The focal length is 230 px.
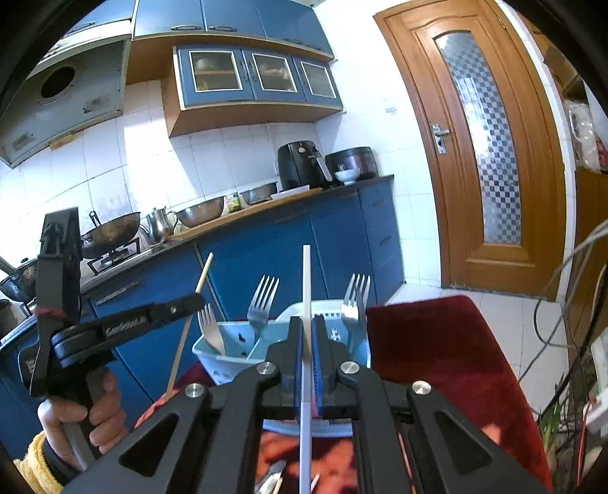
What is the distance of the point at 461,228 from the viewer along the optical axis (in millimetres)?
1174

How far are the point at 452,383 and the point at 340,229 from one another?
915 mm

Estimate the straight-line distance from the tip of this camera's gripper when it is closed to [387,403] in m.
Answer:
0.075

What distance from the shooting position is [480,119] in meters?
0.805

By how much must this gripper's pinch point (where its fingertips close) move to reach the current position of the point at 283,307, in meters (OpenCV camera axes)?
(-0.084, 0.134, 0.770)

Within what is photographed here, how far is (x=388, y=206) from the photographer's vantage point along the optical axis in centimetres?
139.8

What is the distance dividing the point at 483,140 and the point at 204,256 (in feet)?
4.772

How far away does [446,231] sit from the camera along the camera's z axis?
125.6 centimetres

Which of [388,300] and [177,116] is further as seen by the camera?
[388,300]

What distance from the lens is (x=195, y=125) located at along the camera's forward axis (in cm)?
94.3

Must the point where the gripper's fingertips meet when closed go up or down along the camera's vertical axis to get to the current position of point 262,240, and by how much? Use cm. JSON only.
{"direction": "up", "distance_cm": 12.0}

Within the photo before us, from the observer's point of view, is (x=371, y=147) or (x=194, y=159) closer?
(x=194, y=159)

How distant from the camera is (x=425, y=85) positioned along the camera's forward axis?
36.27 inches

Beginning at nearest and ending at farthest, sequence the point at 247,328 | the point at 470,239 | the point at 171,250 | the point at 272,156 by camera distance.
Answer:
the point at 247,328 < the point at 171,250 < the point at 470,239 < the point at 272,156

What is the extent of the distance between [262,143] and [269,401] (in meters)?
1.521

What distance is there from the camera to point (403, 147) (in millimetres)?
1237

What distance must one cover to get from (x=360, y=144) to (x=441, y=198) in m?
0.662

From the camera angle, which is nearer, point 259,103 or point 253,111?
point 259,103

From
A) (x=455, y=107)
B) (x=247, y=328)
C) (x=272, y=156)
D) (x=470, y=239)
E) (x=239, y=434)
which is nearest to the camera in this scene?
(x=239, y=434)

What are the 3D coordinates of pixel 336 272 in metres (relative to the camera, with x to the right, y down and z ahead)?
(0.147, 0.039, 1.094)

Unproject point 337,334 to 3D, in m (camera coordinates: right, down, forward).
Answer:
(0.035, 0.075, 0.239)

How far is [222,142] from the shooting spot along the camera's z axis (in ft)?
3.786

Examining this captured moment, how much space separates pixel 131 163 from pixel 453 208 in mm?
1786

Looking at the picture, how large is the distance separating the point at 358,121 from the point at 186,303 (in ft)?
5.318

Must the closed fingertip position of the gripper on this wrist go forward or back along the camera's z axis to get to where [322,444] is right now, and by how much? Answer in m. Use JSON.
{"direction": "forward", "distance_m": 0.086}

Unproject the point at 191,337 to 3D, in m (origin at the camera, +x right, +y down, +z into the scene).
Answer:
(-0.363, 0.233, 0.658)

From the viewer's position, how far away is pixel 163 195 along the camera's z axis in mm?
982
